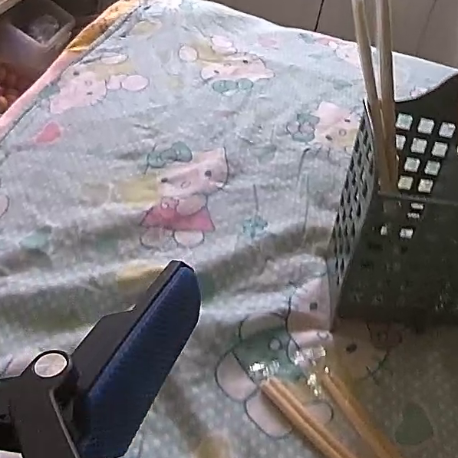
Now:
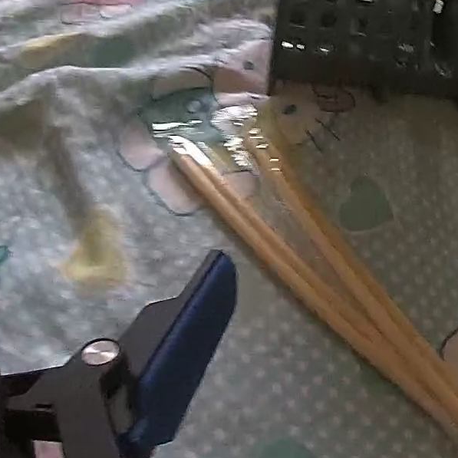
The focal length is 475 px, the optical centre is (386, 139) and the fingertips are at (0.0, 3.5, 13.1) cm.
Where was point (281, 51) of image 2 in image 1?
[344, 302]
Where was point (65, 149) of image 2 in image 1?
[177, 384]
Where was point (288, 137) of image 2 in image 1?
[352, 373]
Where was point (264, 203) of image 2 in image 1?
[338, 428]
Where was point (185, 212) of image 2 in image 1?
[279, 436]
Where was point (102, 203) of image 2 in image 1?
[214, 429]
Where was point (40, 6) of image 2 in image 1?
[118, 225]
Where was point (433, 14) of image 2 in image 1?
out of view
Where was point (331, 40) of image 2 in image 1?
[384, 294]
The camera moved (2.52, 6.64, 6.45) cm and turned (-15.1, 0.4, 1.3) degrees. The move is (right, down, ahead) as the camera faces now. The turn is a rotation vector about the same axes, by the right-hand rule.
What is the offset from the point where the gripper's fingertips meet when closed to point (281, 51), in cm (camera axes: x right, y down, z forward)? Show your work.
Same point in image 1: (344, 302)
Lens distortion: too large to triangulate
Depth: about 22.2 cm
Right of the camera: about -5.1 cm
Down from the camera: about -4.3 cm
Offset = (right, down, depth) - fingertips = (-5.1, -4.3, 22.2) - (0.0, 3.5, 13.1) = (-5.1, -7.8, 9.1) cm
Between the fingers? no
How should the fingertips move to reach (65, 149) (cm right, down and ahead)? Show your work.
Same point in image 1: (177, 384)
Lens distortion: too large to triangulate
Depth: about 16.7 cm
Right of the camera: about -13.6 cm
Down from the camera: about 0.4 cm
Offset = (right, down, depth) - fingertips = (-13.6, 0.4, 16.7) - (0.0, 3.5, 13.1) = (-13.6, -3.1, 3.6) cm
Between the fingers? no
